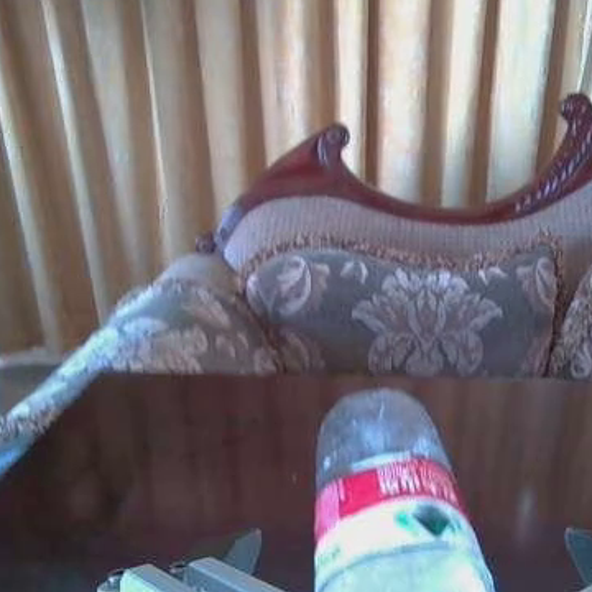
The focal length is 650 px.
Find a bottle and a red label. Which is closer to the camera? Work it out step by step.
Bottle: pixel (392, 530), depth ≈ 24.1 cm
Red label: pixel (415, 477), depth ≈ 26.6 cm
Depths: 24.1 < 26.6
Closer to the camera: bottle
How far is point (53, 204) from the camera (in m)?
2.08
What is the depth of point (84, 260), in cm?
215.9
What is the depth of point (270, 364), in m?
1.36
